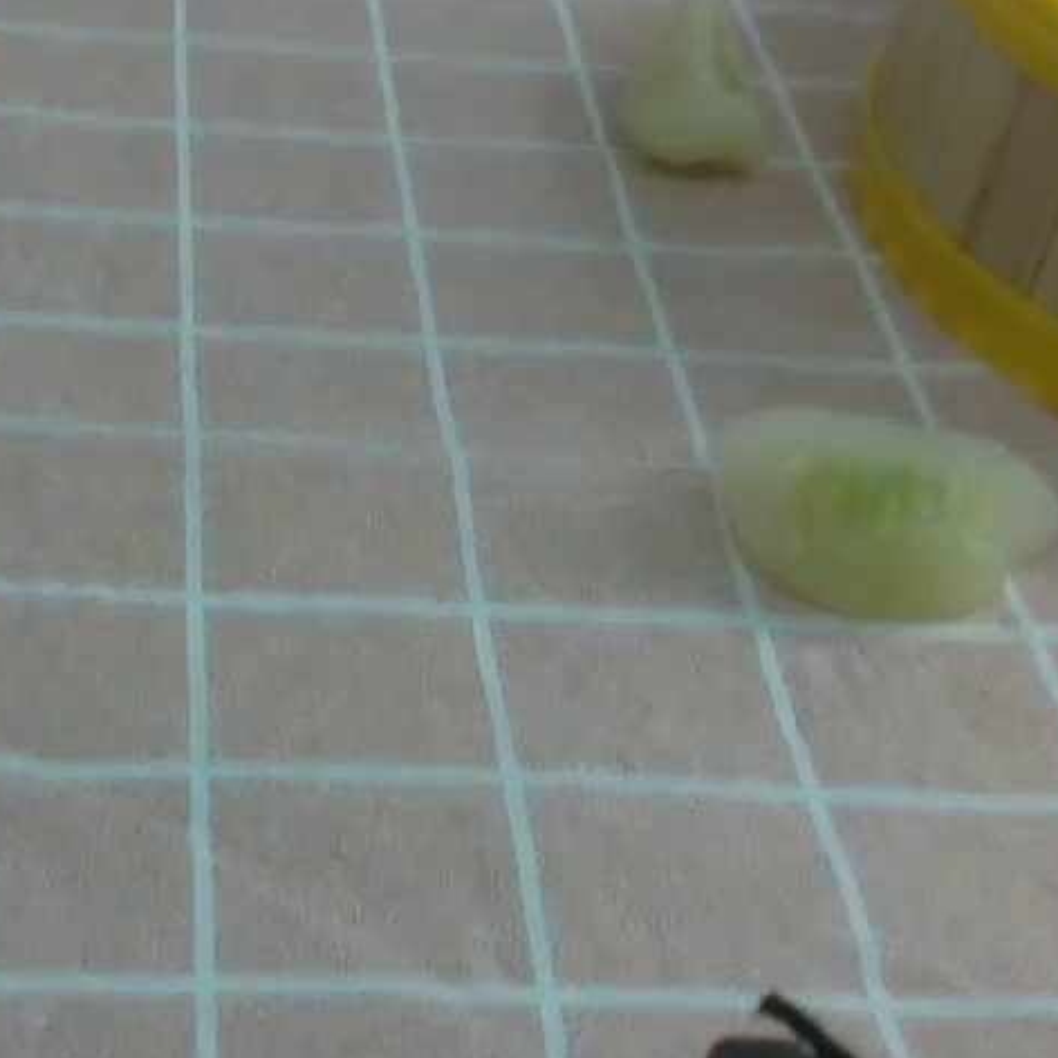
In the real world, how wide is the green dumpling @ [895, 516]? Approximately 58 mm
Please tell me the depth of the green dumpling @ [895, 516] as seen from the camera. Approximately 344 mm
